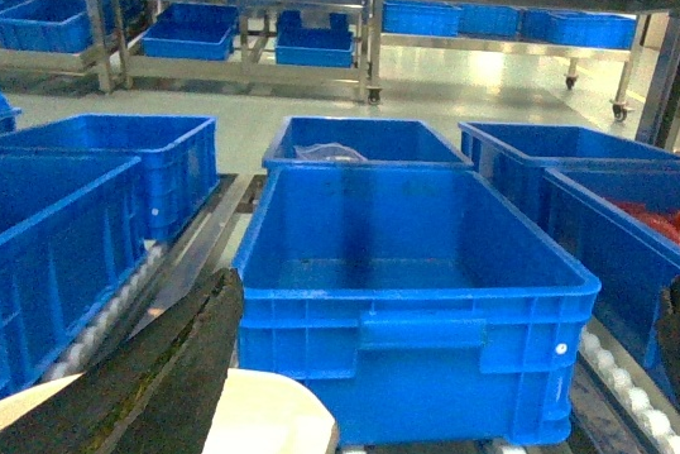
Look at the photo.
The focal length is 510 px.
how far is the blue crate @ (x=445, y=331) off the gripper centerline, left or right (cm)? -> 3 cm to the right
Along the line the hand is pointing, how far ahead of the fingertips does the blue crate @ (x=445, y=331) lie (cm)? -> 22 cm
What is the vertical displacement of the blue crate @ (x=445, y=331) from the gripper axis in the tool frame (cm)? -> 24 cm down
